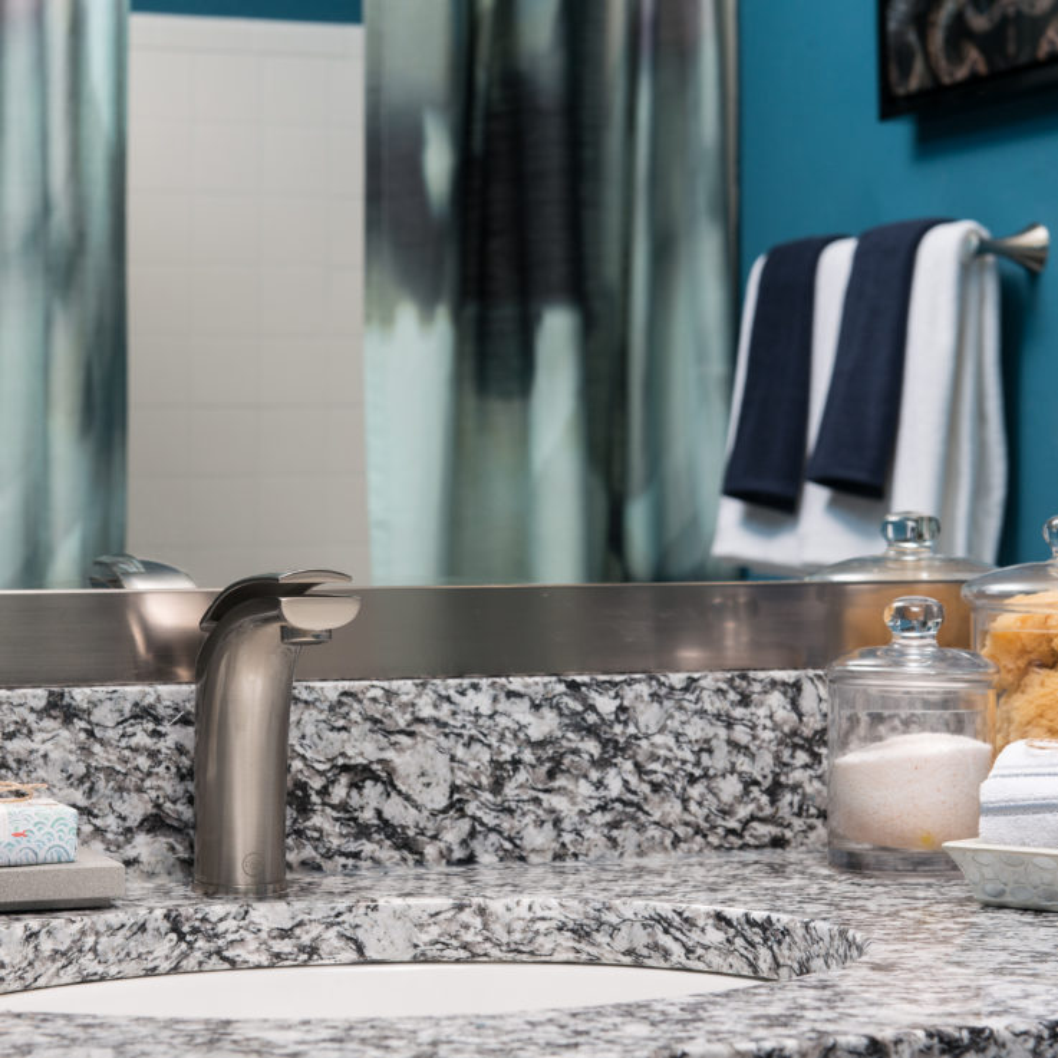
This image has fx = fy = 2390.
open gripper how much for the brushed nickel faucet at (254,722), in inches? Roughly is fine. 2
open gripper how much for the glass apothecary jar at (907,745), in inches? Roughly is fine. 4
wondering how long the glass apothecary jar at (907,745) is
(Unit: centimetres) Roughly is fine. 17
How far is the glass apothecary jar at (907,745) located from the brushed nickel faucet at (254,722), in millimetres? 396
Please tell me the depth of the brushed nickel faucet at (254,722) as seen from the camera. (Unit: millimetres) 1353
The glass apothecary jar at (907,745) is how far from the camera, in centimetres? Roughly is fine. 144
